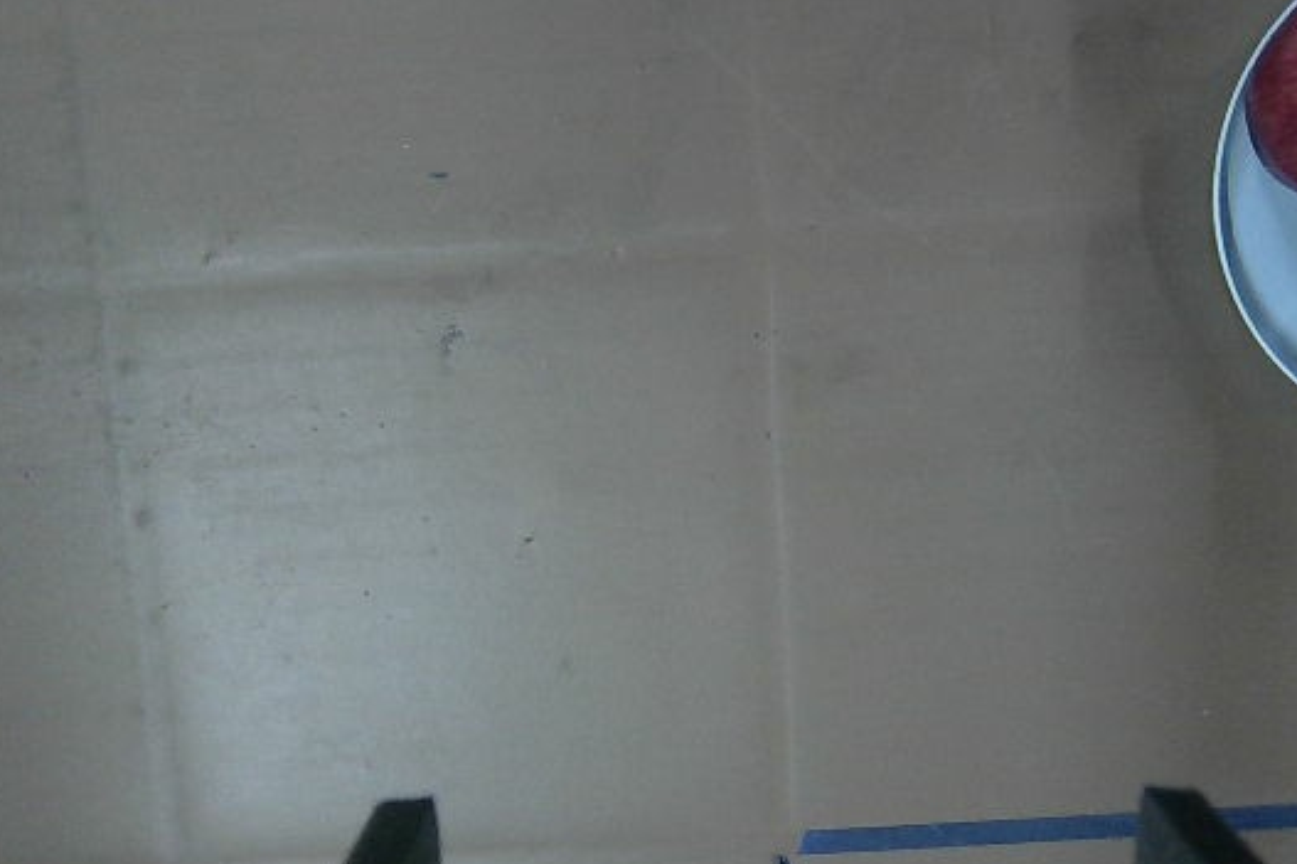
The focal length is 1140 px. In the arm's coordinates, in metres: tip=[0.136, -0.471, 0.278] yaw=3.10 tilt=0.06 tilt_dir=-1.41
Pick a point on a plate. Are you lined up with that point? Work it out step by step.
Plate: pixel (1295, 254)
Where the gripper would land: (740, 524)
Error right in the image ≈ 0.203 m
Error up in the image ≈ 0.098 m
Image right, in the arm's axes = (cos(yaw), sin(yaw)) = (cos(3.10), sin(3.10)) = (-0.999, 0.042)
Image up, in the arm's axes = (-sin(yaw), cos(yaw)) = (-0.042, -0.999)
Move = error right × image right + error up × image up = 0.203 × (-0.999, 0.042) + 0.098 × (-0.042, -0.999) = (-0.207, -0.089) m
Goal = tip + move = (0.136, -0.471) + (-0.207, -0.089) = (-0.071, -0.560) m
Length of the move = √((-0.207)² + (-0.089)²) = 0.225 m
Lined up (within 0.02 m)? 0.225 ≥ 0.02, so no
